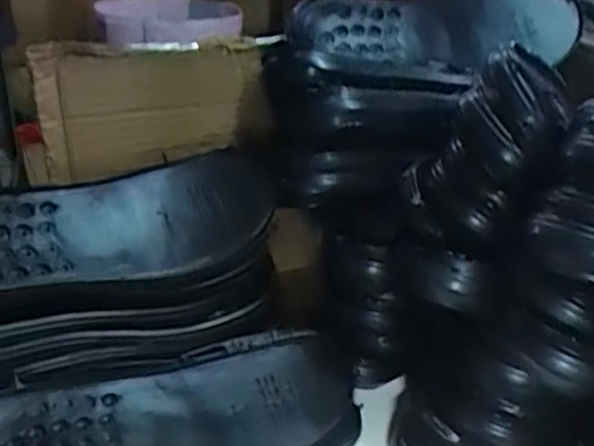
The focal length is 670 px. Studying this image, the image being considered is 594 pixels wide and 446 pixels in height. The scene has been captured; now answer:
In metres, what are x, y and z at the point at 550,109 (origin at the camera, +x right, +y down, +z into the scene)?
(0.153, -0.068, 0.408)

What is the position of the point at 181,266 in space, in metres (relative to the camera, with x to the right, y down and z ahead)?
(-0.091, 0.035, 0.529)

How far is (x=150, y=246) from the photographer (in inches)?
20.91

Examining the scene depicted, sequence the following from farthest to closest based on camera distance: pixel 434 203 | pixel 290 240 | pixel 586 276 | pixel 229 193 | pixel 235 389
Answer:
pixel 290 240
pixel 229 193
pixel 235 389
pixel 434 203
pixel 586 276

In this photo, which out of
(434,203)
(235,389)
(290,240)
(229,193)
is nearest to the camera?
(434,203)

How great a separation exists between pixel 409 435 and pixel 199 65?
1.183ft

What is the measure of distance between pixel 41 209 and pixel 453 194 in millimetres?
314

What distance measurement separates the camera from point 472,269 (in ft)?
1.44

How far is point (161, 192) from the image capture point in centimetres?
57.2

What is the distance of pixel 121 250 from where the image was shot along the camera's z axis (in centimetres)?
52.4

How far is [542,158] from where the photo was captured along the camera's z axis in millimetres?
405

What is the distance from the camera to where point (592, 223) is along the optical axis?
1.186 ft

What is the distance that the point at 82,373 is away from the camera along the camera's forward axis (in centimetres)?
52.8

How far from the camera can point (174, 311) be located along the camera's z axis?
544mm

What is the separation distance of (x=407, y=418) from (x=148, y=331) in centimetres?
22.0

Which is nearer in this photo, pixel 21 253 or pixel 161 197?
pixel 21 253

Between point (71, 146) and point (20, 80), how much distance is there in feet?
2.23

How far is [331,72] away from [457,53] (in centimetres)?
13.5

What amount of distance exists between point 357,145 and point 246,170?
4.18 inches

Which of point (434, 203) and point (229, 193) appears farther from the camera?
point (229, 193)

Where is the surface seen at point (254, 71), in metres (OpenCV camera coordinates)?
(-0.040, -0.141, 0.637)

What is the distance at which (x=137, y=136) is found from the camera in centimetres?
63.7

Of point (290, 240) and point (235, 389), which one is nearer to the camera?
point (235, 389)
